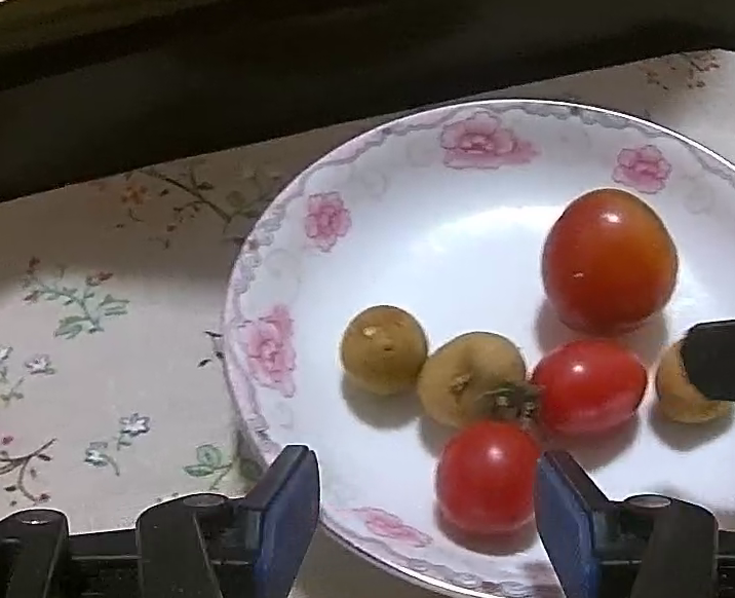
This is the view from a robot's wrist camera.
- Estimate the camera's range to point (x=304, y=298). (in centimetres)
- 23.5 cm from the camera.
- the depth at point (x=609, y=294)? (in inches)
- Point (x=609, y=294) sits about 8.2 in away.
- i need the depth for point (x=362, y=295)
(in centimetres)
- 24.5 cm, roughly.
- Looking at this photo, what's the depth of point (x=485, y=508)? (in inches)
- 7.0 in or so.
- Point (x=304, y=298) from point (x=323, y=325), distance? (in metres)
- ~0.010 m
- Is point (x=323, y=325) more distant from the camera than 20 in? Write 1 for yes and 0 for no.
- 0
